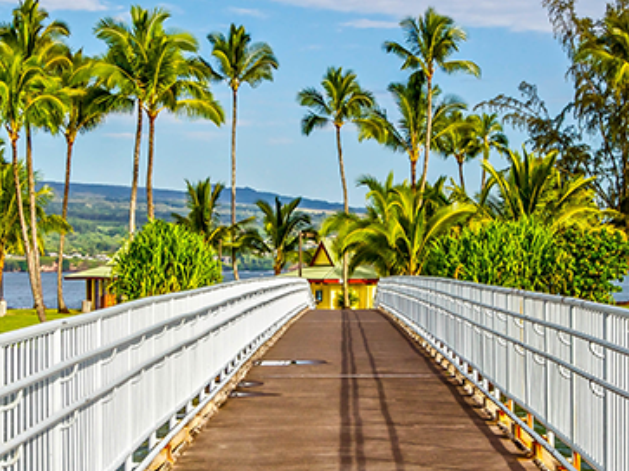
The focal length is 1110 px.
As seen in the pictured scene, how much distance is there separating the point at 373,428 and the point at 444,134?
57.2m

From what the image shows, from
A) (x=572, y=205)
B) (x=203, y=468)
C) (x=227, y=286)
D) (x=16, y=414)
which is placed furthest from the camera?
(x=572, y=205)

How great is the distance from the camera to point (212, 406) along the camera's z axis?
11.6 metres

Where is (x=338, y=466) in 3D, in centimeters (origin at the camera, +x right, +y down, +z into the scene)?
(19, 177, 852)

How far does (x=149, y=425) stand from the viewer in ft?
26.8

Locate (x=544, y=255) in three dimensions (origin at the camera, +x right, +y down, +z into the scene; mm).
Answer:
(6191, 536, 29920)

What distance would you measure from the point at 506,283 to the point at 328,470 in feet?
68.6

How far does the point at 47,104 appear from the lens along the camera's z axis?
51012mm

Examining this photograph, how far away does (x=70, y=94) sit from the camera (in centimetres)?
5098

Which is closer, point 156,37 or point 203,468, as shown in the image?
point 203,468

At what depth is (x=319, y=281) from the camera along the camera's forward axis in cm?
6668

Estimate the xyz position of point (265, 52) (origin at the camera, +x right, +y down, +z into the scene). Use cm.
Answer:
(-285, -1073, 6532)

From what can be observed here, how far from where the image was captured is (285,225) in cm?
7187

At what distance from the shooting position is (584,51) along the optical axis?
170 feet

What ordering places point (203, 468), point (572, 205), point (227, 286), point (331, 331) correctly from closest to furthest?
1. point (203, 468)
2. point (227, 286)
3. point (331, 331)
4. point (572, 205)

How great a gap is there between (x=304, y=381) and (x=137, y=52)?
1405 inches

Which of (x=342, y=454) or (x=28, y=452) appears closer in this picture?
(x=28, y=452)

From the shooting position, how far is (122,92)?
50.0 m

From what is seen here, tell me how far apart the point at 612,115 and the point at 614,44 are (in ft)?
23.0

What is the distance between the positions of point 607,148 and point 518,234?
35924 millimetres

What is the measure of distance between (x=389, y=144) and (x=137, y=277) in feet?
134

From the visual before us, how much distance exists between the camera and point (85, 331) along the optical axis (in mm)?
6551

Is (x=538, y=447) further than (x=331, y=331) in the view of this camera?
No
